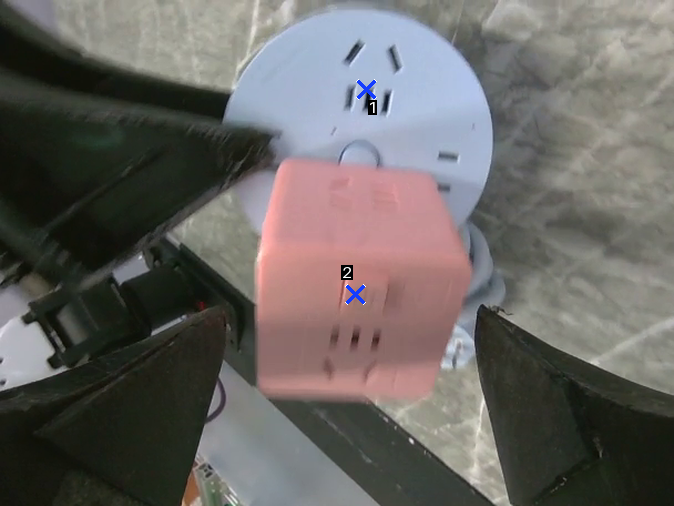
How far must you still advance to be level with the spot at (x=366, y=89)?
Estimated 6.2 centimetres.
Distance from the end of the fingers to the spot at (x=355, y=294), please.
The fingertips are 3.5 centimetres from the spot at (x=355, y=294).
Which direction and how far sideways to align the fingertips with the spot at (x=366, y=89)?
Just about 0.6 centimetres to the right.
